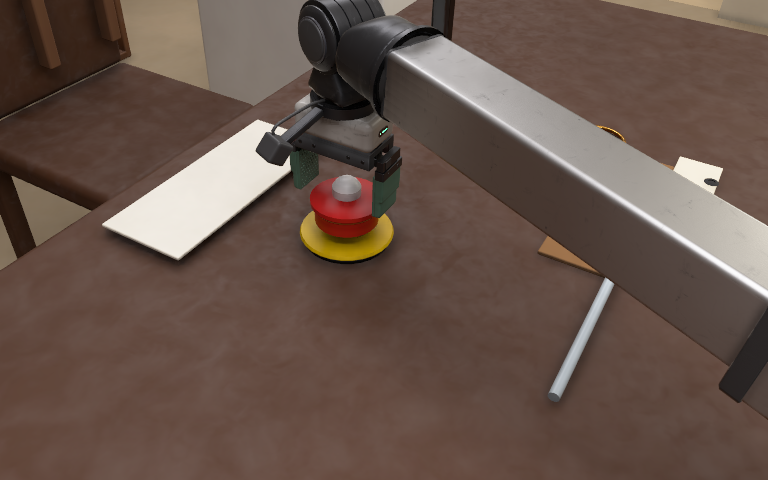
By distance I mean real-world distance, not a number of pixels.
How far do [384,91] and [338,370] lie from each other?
10.75 inches

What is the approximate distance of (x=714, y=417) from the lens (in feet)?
2.200

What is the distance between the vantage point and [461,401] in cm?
67.6

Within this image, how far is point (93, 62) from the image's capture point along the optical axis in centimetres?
172.6

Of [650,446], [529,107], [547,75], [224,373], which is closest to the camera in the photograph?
[529,107]

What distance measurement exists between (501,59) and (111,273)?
30.97 inches

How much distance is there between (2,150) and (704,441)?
55.43 inches

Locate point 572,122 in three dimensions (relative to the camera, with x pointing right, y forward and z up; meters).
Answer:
(0.142, 0.539, 0.089)

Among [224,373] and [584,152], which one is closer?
[584,152]

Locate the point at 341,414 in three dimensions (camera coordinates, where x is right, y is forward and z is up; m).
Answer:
(-0.039, 0.661, -0.161)

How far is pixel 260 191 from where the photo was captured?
909 millimetres

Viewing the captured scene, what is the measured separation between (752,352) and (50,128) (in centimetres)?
149.7

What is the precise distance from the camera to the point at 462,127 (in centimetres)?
56.4

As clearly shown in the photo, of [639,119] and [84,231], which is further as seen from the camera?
[639,119]

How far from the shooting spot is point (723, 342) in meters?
0.449

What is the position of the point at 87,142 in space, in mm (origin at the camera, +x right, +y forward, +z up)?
(-625, 1506, 206)

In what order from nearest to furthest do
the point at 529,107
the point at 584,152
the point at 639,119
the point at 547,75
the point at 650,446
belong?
the point at 584,152, the point at 529,107, the point at 650,446, the point at 639,119, the point at 547,75

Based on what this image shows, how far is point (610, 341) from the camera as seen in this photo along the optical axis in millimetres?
743

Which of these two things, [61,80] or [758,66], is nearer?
[758,66]

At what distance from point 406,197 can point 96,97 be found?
104.4 centimetres

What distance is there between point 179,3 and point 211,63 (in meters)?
1.306

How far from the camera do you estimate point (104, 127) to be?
1556 millimetres

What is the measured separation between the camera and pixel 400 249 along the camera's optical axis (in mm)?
850
